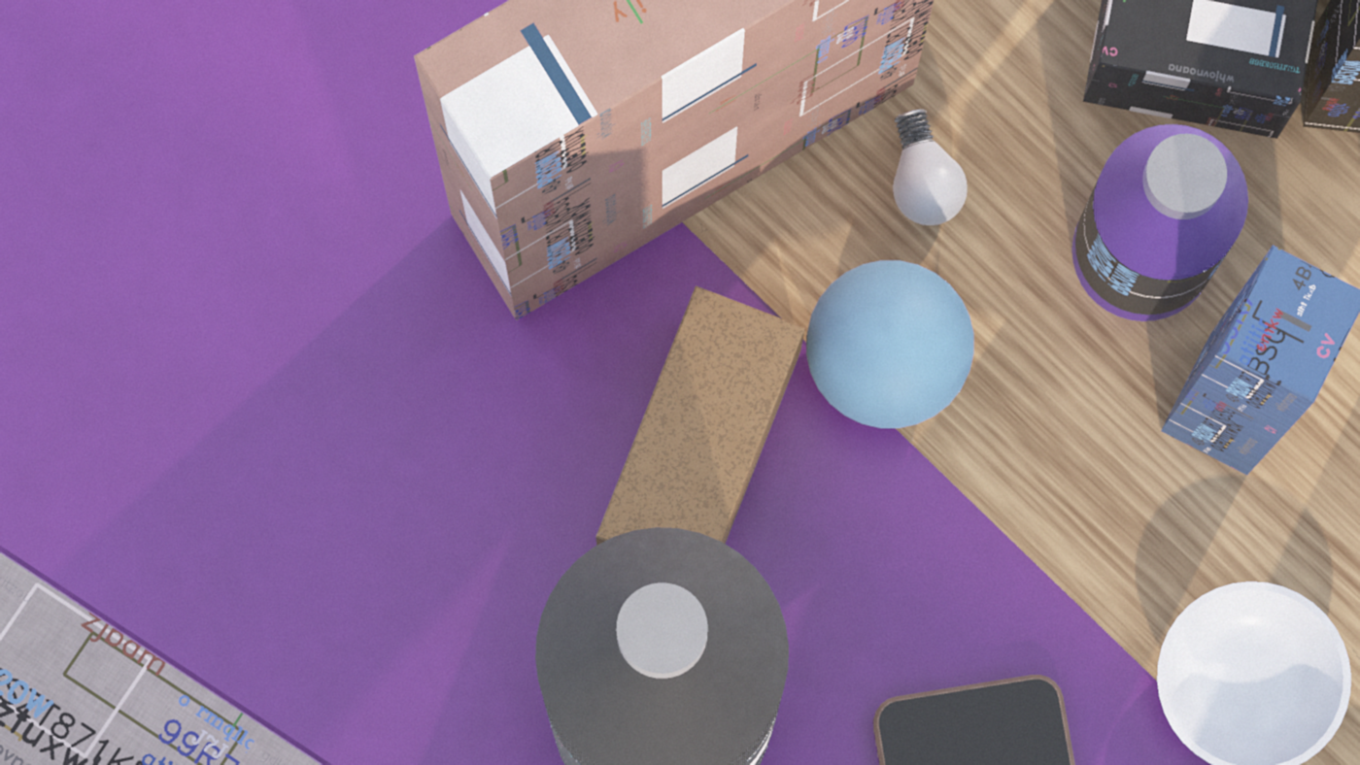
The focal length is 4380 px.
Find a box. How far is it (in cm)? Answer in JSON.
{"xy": [1264, 361], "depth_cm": 158.2}
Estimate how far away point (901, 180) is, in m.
1.76
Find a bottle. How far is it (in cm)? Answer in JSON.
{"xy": [1159, 222], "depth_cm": 164.9}
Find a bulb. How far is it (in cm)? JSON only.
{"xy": [926, 174], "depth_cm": 175.2}
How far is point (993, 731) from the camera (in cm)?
173.7
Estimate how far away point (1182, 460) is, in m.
1.76
